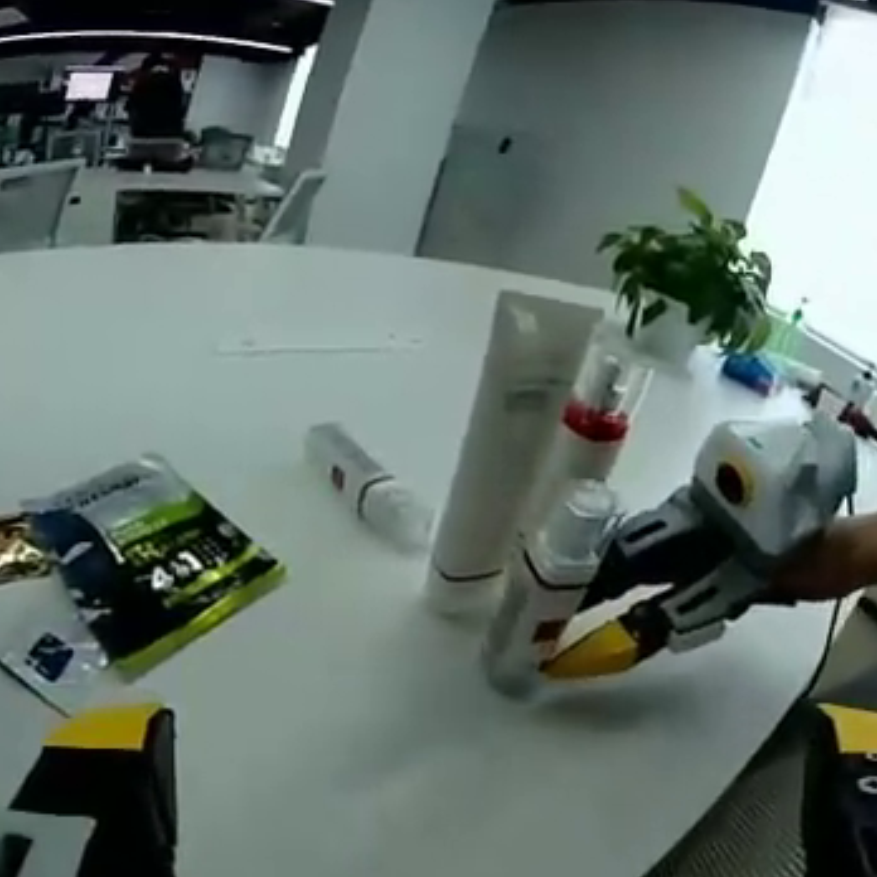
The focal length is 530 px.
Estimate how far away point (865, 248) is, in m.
1.813
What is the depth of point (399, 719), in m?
0.238
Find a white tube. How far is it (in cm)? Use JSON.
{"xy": [538, 338], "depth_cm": 22.5}
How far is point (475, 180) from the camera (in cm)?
345.8
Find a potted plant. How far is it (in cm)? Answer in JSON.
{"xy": [694, 286], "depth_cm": 94.2}
